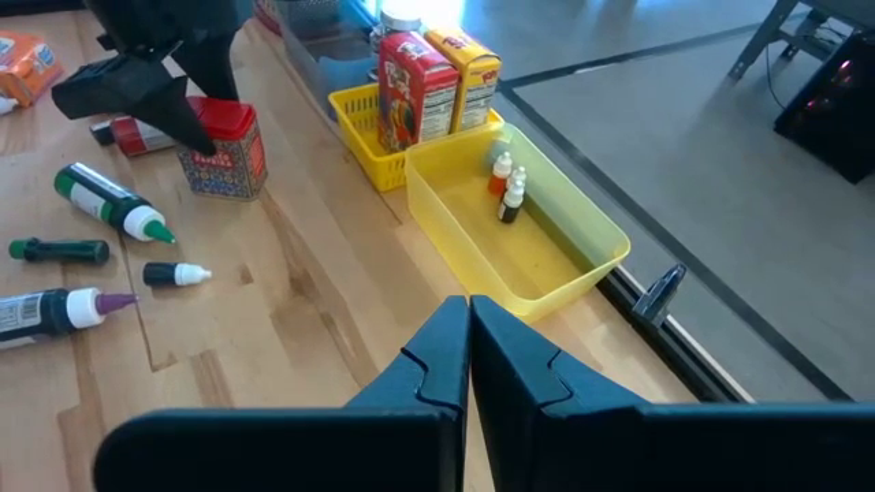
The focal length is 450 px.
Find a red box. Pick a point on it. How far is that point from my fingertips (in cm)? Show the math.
Where the fingertips would meet: pixel (477, 318), depth ≈ 10.9 cm
Red box: pixel (417, 74), depth ≈ 38.0 cm
Forward = object depth − fingertip depth = 38.0 − 10.9 = 27.1 cm
Right of the fingertips ≈ -2.5 cm
Down from the fingertips ≈ -16.3 cm
Distance = √(forward² + right² + down²) = √(27.1² + (-2.5)² + (-16.3)²) = 31.7 cm
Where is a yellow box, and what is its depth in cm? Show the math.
Pixel: (472, 59)
Edges: (457, 28), (483, 123)
Apparent size = √((483 − 457)² + (123 − 28)²) = 98 px
True size ≈ 9.2 cm
Distance from the camera = focal length × true size / apparent size = 450 × 9.2 / 98 = 42.2 cm
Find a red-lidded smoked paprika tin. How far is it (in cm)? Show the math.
Pixel: (226, 175)
Edges: (218, 195), (230, 102)
Apparent size = √((230 − 218)² + (195 − 102)²) = 94 px
True size ≈ 8.8 cm
Distance from the camera = focal length × true size / apparent size = 450 × 8.8 / 94 = 42.1 cm
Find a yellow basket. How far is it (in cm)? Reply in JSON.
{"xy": [353, 101], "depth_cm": 46.5}
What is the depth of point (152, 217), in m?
0.36
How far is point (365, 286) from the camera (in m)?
0.38
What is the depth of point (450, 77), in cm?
38.6
